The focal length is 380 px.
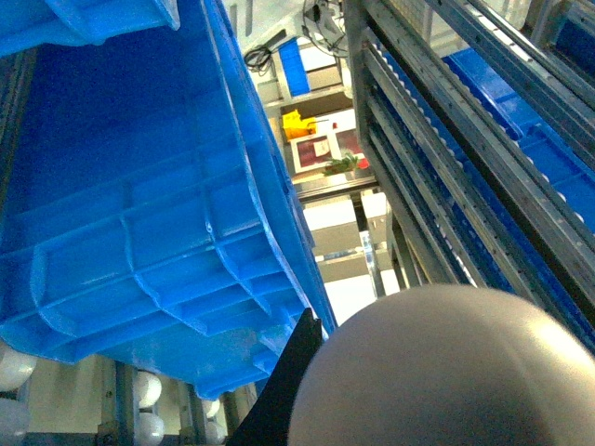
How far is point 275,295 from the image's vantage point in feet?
0.808

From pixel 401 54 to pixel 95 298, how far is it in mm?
767

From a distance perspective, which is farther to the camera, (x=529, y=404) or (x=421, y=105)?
(x=421, y=105)

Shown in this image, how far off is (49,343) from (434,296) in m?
0.237

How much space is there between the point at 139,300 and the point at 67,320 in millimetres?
43

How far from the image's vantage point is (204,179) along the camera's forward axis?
0.213m

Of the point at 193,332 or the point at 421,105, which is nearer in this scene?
the point at 193,332

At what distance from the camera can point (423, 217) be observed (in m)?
0.963

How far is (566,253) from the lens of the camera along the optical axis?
47.0 cm

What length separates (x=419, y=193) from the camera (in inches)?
37.76

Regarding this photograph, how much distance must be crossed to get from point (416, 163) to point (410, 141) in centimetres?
6.4

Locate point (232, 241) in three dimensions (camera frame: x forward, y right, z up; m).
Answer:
(0.198, -0.040, -0.004)

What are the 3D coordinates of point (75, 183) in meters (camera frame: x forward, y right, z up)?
(0.213, -0.133, 0.029)

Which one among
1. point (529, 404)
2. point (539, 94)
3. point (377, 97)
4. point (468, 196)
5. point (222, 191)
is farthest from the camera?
point (377, 97)

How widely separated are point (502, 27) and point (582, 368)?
0.583 m

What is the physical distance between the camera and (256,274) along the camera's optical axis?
0.220m

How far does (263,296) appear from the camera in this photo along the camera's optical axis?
0.244 metres

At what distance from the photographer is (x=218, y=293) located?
231 millimetres

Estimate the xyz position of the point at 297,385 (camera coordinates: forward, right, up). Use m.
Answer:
(0.090, -0.003, -0.037)

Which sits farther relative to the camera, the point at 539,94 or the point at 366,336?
the point at 539,94

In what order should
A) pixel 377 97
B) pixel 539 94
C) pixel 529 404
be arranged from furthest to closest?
pixel 377 97
pixel 539 94
pixel 529 404

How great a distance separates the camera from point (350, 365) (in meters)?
0.074
